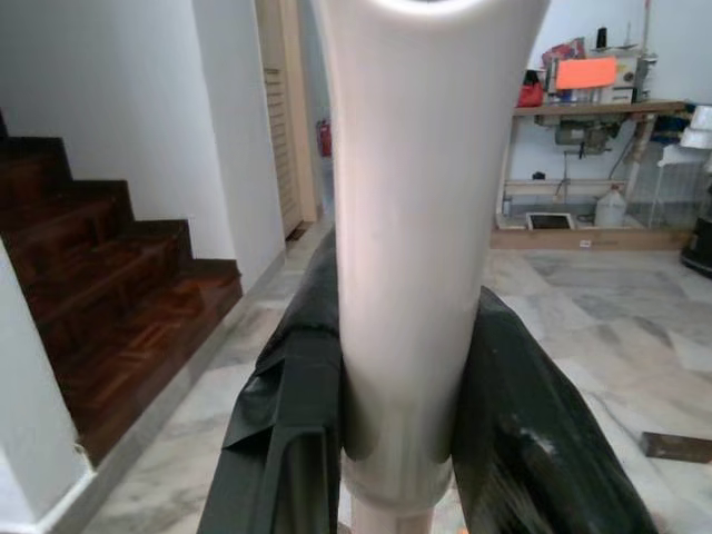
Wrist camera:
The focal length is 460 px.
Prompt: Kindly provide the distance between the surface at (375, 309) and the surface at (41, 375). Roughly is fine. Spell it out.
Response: one thousand fifty millimetres

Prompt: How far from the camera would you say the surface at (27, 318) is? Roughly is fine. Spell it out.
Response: eight hundred forty-seven millimetres

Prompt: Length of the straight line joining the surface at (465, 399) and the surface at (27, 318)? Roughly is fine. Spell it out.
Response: one thousand fourteen millimetres

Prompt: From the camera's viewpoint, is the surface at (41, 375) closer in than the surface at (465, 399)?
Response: no

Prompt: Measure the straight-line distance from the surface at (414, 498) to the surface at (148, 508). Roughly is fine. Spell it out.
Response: one thousand one hundred forty-eight millimetres

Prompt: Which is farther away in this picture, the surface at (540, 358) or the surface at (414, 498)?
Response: the surface at (414, 498)

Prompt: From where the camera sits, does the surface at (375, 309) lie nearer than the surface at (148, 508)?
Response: yes

